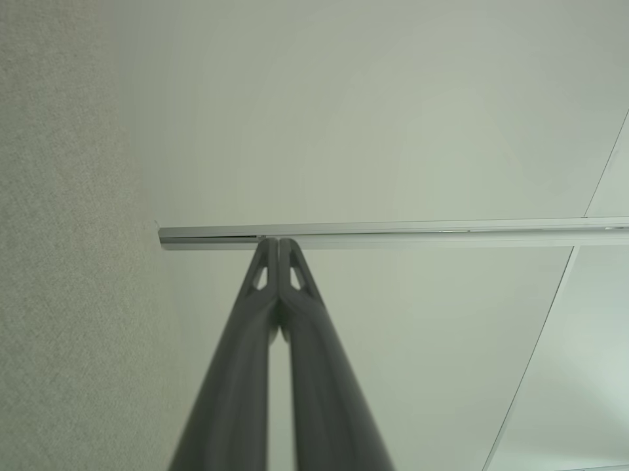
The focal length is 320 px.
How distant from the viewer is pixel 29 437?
16.8 centimetres

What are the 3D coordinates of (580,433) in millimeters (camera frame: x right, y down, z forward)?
(794, 594, 996)

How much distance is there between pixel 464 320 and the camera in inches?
31.95

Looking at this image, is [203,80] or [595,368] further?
[595,368]

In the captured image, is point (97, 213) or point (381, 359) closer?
point (97, 213)

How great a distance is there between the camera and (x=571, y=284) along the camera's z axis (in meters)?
0.79

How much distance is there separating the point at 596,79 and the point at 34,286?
0.87 m

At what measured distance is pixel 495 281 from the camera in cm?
77.3

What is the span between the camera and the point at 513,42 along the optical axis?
1.863 feet

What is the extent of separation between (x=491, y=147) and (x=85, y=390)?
0.72 metres

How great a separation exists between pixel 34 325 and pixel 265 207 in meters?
0.54

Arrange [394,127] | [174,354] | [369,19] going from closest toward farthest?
1. [174,354]
2. [369,19]
3. [394,127]

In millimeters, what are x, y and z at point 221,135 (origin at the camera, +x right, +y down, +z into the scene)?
(-187, -201, 624)

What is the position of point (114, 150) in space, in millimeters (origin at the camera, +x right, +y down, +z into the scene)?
(-186, -80, 279)

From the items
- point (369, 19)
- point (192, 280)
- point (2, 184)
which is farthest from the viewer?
point (192, 280)

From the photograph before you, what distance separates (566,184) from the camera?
68.7cm

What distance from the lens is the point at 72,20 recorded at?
21.9 cm

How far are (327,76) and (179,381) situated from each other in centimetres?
56.8

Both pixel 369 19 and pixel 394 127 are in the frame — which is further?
pixel 394 127

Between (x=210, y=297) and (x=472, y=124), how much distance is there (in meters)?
0.68

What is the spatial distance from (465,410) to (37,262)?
1.06 metres

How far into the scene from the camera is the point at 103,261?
0.25m

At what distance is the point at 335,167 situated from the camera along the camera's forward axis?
0.66 m
